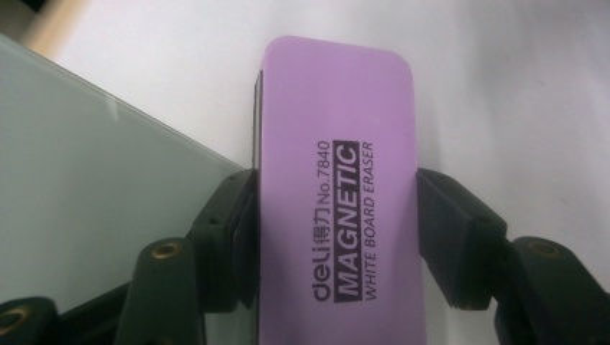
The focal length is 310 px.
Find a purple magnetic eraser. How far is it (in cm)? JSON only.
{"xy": [341, 296], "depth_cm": 7.8}
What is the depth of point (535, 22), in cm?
17.5
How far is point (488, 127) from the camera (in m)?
0.16
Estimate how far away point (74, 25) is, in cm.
31.5
